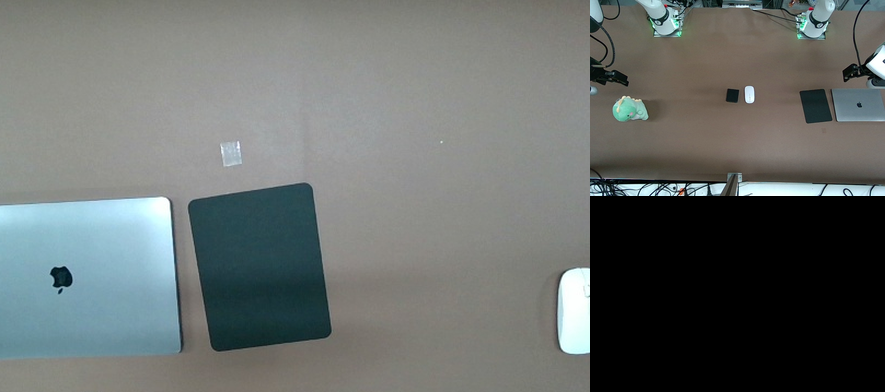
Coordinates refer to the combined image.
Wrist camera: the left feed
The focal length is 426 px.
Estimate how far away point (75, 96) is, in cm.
54.6
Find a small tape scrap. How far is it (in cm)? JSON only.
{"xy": [229, 153], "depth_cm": 54.5}
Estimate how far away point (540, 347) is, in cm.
55.5
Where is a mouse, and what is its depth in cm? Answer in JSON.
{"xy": [580, 311], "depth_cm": 53.4}
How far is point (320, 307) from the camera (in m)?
0.562
